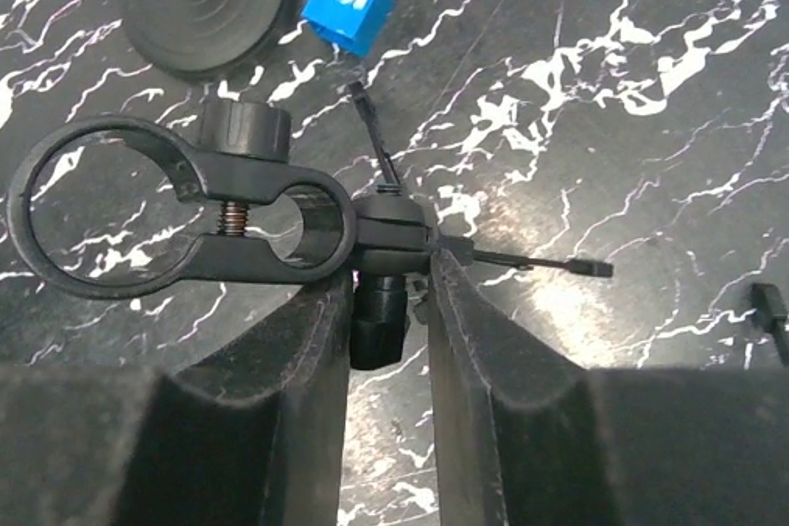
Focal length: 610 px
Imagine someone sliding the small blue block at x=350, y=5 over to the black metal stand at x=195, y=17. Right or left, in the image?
Left
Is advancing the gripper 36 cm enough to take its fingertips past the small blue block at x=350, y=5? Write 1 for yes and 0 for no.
1
